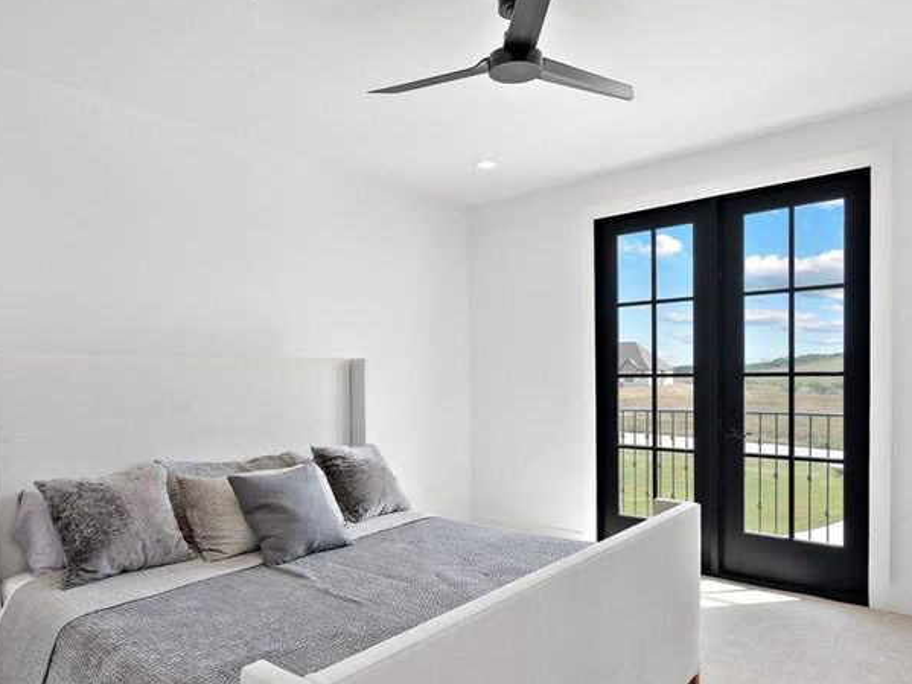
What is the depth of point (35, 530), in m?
2.469
